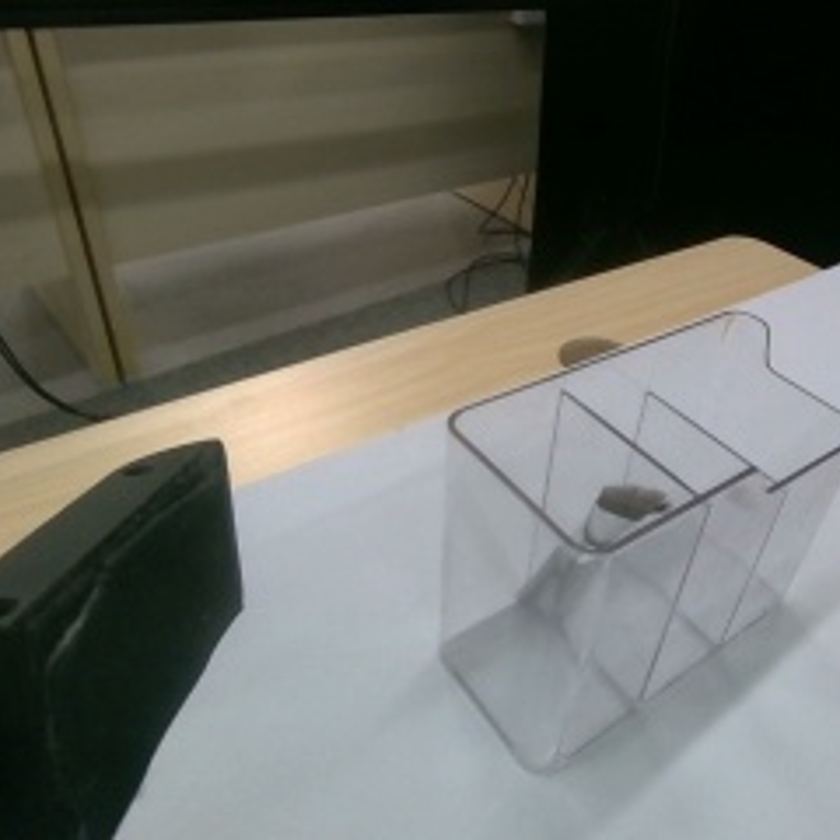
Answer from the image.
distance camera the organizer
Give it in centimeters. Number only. 20.8
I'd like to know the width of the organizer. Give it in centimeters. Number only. 14.6
